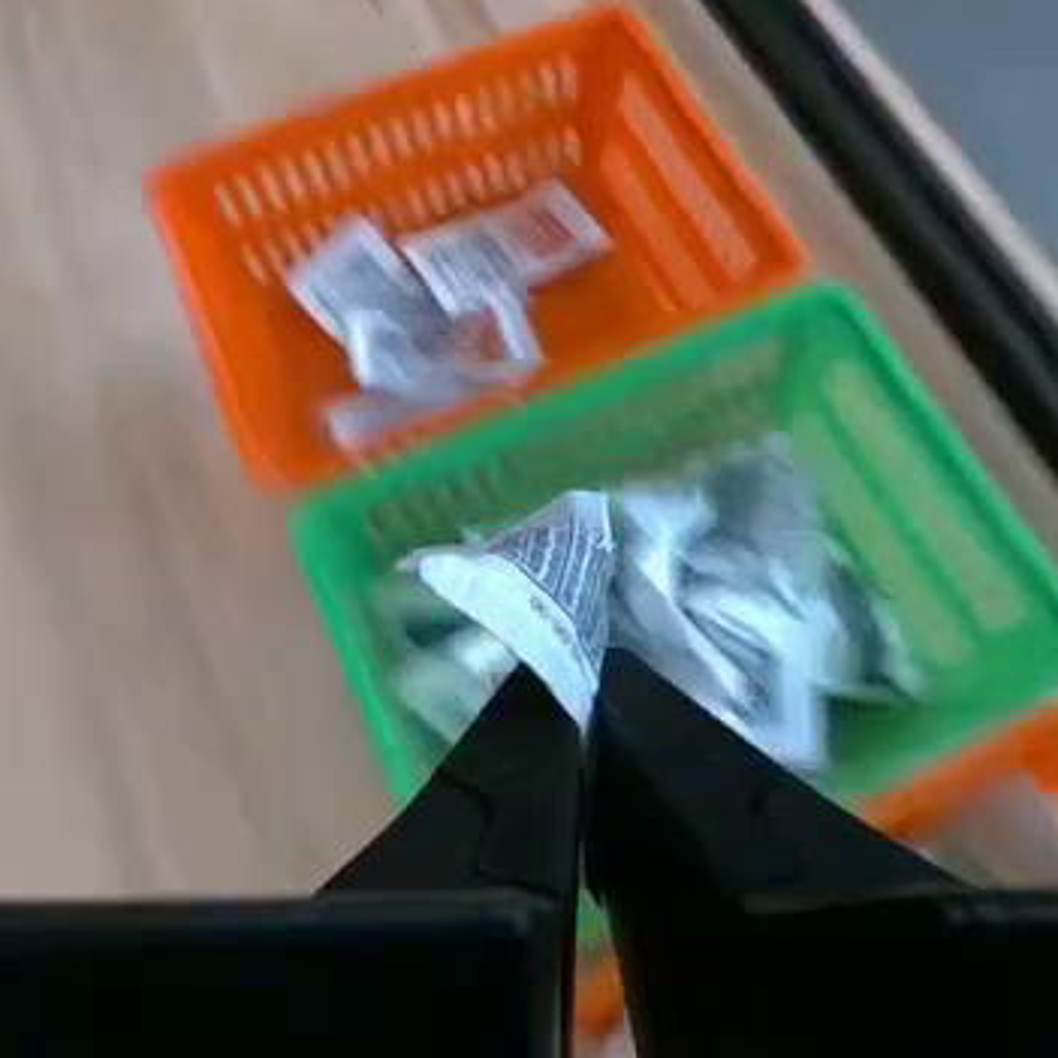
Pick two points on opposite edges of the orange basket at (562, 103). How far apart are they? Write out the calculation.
Actual size ≈ 15.0 cm
Edge pixels: (201, 339), (711, 130)
Size in the image = √((711 - 201)² + (339 - 130)²) = 551 px
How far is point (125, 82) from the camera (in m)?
0.364
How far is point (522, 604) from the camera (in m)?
0.097
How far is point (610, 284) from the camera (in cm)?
31.5
